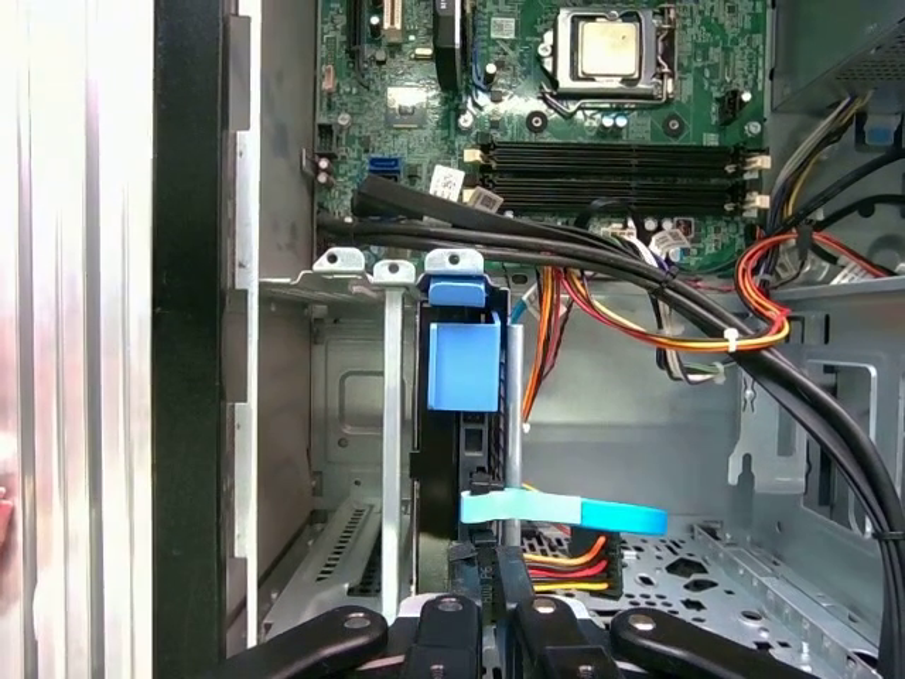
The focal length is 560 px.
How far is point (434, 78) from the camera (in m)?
0.30
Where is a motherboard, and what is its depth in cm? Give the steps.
Position in the image: (552, 106)
Edges: (317, 135), (762, 135)
Size in the image = 762 − 317 = 445 px
Physical size ≈ 24.3 cm
Distance = focal length × physical size / size in the image = 560 × 24.3 / 445 = 30.6 cm
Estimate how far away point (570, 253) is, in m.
0.24
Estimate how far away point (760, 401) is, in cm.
26.6
